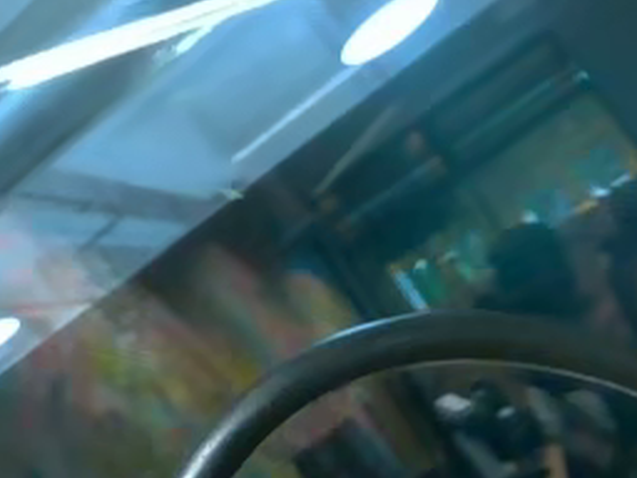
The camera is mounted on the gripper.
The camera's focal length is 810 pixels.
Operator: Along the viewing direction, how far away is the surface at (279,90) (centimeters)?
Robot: 69.3 cm.
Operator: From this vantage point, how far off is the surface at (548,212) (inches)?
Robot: 25.1 in or so.
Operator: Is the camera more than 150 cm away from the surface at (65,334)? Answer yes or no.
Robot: No.
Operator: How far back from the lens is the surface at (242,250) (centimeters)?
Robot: 68.8 cm from the camera.
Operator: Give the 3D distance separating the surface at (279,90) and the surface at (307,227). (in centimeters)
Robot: I get 11.7 cm.
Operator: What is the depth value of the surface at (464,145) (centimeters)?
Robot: It's 65.6 cm away.
